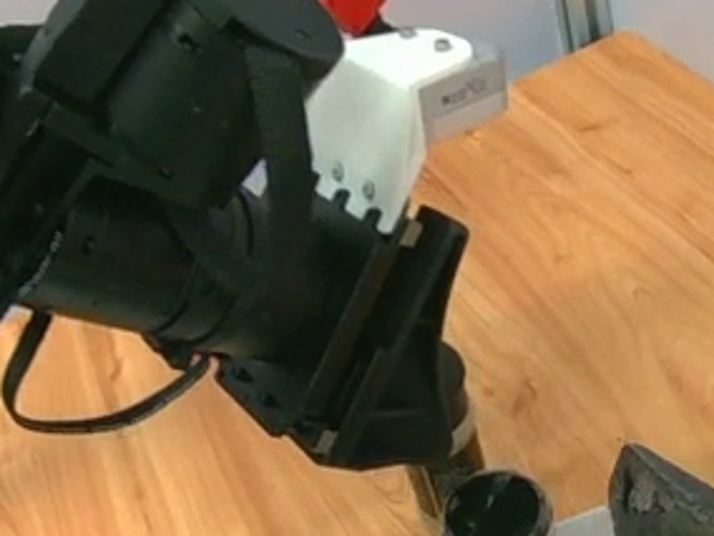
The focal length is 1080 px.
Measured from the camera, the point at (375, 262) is 14.6 inches away.
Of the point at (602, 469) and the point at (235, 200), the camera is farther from the point at (602, 469).
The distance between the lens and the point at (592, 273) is 25.3 inches.
